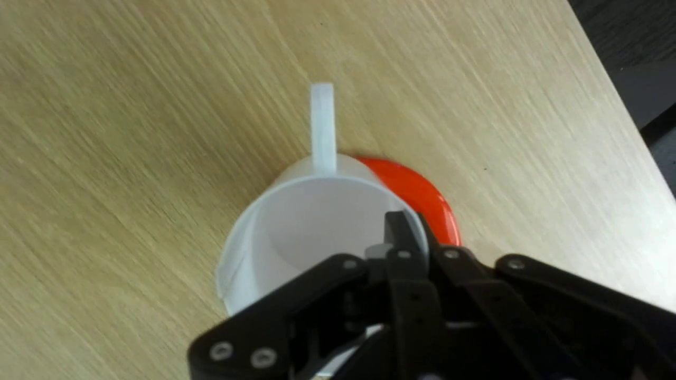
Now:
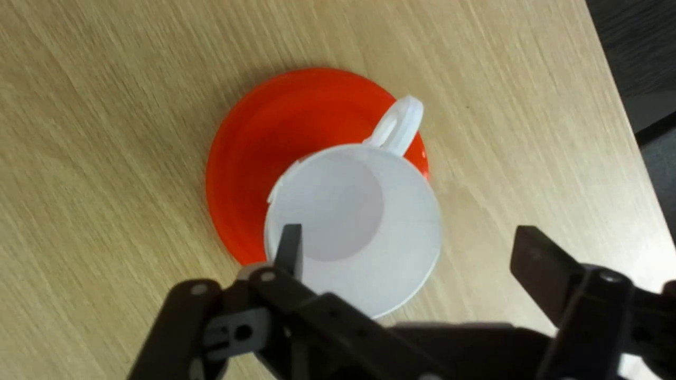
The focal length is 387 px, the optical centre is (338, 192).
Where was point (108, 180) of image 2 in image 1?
[165, 297]
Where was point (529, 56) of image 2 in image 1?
[541, 108]
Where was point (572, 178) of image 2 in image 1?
[597, 215]
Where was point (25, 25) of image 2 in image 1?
[70, 178]
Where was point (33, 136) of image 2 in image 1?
[94, 272]
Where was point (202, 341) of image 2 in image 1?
on the gripper
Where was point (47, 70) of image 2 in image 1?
[95, 213]
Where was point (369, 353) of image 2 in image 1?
on the gripper
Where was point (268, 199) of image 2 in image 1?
hidden
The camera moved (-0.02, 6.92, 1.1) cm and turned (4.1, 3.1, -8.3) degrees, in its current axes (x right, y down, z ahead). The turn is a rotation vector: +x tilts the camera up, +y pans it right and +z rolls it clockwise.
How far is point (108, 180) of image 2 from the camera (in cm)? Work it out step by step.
In image 1: (165, 297)
Lens distortion: small
With the camera's turn undone = (165, 297) rotated by (-4.1, -3.1, 8.3) degrees = (119, 301)
Disparity in y = 301 - 180 = 121 px
Pixels from centre = 301 - 192 = 109 px
Depth = (focal length · move down - pixels from centre · move ahead) / disparity = (387 · 6.92 - 109 · 1.1) / 121 = (2678.04 - 119.9) / 121 = 2558.14 / 121 = 21.1 cm
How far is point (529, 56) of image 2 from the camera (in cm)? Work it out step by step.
In image 1: (541, 108)
Lens distortion: small
With the camera's turn undone = (541, 108) rotated by (-4.1, -3.1, 8.3) degrees = (521, 166)
Disparity in y = 166 - 56 = 110 px
Pixels from centre = 166 - 192 = -26 px
Depth = (focal length · move down - pixels from centre · move ahead) / disparity = (387 · 6.92 - (-26) · 1.1) / 110 = (2678.04 - (-28.6)) / 110 = 2706.64 / 110 = 24.6 cm
